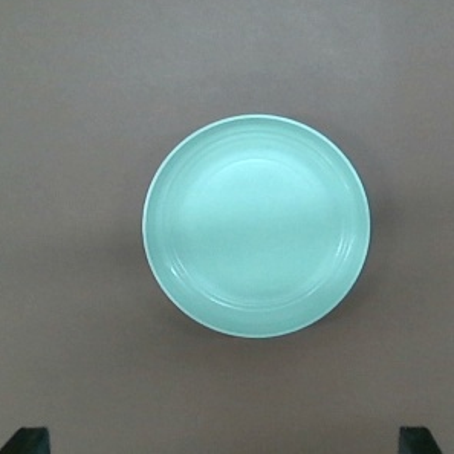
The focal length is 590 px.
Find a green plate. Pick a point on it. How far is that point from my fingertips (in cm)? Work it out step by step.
Where the fingertips would meet: pixel (225, 440), depth ≈ 16.4 cm
Green plate: pixel (256, 216), depth ≈ 53.9 cm
Ahead = object depth - fingertip depth = 53.9 - 16.4 = 37.5 cm
Right of the fingertips ≈ 0.4 cm
Down from the fingertips ≈ -6.2 cm
Straight-line distance = √(ahead² + right² + down²) = √(37.5² + 0.4² + (-6.2)²) = 38.0 cm
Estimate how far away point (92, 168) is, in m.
0.534
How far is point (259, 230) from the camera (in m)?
0.541
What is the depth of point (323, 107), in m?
0.527
